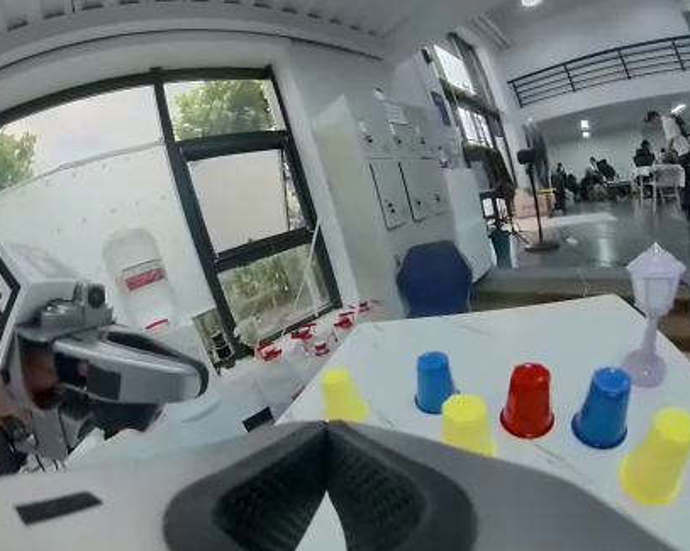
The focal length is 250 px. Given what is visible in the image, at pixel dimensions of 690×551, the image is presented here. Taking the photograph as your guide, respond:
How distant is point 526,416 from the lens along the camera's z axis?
252 mm

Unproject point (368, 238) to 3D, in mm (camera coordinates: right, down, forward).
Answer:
(160, -251, 1711)

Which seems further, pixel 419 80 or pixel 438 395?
pixel 419 80

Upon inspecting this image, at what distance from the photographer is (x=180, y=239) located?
1496 mm

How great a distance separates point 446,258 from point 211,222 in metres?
1.557

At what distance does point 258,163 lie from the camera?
1873mm

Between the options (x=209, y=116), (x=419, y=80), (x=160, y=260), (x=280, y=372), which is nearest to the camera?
(x=160, y=260)

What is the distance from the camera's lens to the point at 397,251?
1665mm

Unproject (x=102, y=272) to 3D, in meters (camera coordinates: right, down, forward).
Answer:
(-1.499, -0.046, 1.206)

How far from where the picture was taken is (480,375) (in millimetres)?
399

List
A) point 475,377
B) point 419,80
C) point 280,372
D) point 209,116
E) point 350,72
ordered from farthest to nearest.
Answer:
point 419,80
point 350,72
point 209,116
point 280,372
point 475,377

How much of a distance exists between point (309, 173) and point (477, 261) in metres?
1.708

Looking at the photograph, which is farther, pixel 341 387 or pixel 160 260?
pixel 160 260

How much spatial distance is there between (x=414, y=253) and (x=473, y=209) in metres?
1.171

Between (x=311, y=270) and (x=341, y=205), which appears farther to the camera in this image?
(x=311, y=270)

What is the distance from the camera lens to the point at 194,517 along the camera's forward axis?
38 mm

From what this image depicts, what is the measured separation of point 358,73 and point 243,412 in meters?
3.012

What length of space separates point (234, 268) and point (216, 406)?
38.09 inches

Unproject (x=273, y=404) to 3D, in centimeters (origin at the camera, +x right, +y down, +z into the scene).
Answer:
(-41.6, 76.3, 136.7)

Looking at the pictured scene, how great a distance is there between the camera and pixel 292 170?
1998 mm

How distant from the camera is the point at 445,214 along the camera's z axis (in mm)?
2027

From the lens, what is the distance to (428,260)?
4.930 feet

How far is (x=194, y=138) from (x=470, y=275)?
6.593ft
